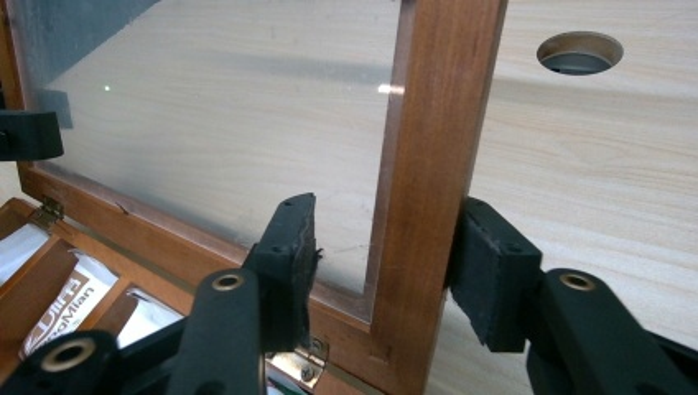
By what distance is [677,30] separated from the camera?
22.8 cm

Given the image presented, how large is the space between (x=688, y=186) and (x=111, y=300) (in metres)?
0.265

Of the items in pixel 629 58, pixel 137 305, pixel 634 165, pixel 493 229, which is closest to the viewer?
pixel 493 229

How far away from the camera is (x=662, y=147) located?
0.184 m

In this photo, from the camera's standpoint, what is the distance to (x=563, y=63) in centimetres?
23.8

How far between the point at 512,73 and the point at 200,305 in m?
0.251

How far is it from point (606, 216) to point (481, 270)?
0.440ft

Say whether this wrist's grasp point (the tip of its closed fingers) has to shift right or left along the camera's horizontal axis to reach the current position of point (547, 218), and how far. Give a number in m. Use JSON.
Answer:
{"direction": "right", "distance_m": 0.090}

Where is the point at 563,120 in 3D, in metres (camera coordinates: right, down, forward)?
(0.127, -0.045, 0.209)

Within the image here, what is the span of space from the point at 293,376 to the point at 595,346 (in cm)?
8.7

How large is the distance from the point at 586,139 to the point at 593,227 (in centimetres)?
5.8

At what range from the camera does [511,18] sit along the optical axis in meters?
0.280

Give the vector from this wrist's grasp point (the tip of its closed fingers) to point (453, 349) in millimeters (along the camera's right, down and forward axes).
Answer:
(36, 59, 40)

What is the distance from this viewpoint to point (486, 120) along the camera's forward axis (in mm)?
224

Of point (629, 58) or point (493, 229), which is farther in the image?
point (629, 58)

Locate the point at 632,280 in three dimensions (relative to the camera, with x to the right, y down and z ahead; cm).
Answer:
(12.1, 3.6, 15.1)

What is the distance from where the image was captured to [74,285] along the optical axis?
178mm

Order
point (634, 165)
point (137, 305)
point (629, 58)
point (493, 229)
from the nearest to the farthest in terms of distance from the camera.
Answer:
point (493, 229), point (137, 305), point (634, 165), point (629, 58)

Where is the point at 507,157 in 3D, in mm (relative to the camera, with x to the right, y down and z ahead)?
(91, -23, 204)

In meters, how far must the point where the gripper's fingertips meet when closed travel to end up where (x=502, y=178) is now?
0.115

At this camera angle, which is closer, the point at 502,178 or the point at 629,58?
the point at 502,178

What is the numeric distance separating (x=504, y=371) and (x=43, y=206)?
0.251 meters

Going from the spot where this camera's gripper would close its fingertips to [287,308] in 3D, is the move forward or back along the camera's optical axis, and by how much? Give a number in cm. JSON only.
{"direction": "back", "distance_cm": 3.9}

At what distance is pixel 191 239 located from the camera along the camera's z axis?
14.4 centimetres

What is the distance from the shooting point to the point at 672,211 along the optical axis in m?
0.163

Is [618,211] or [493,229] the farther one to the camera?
[618,211]

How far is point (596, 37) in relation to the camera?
0.244m
